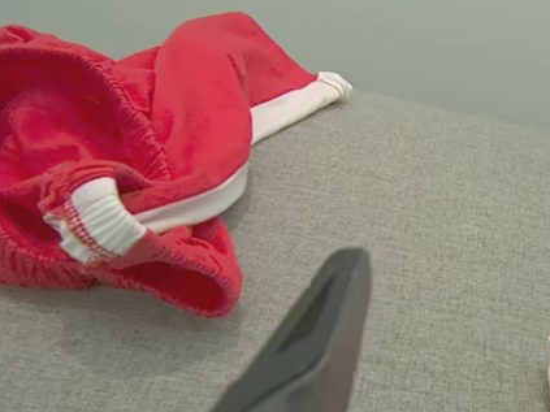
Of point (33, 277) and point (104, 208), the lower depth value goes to point (104, 208).
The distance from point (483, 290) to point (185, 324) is 12.5 centimetres.
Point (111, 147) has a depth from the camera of 30.2 centimetres.
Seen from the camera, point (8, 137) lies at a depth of 30.9 centimetres.
